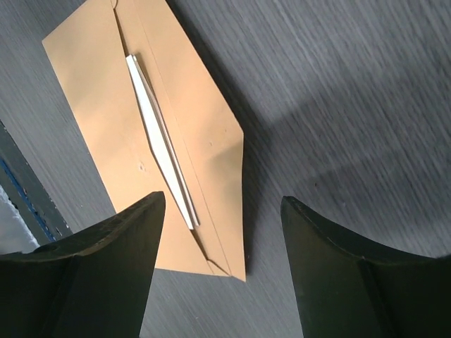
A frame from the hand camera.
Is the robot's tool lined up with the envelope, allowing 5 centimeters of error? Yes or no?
no
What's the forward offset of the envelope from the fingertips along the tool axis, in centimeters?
around 11.5 centimeters
